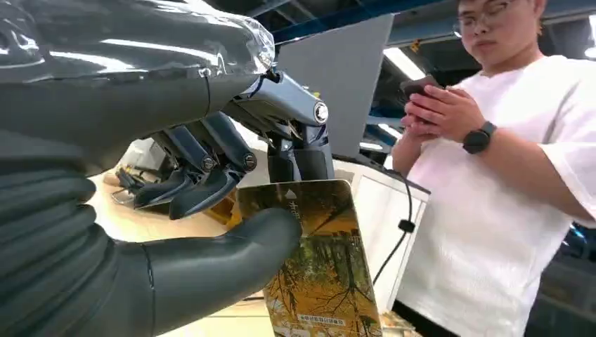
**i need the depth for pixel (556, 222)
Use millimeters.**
519

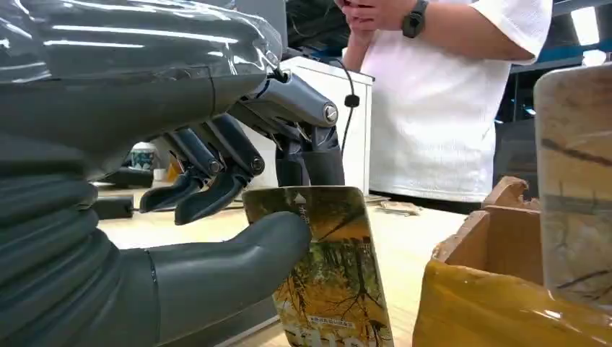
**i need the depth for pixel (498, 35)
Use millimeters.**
523

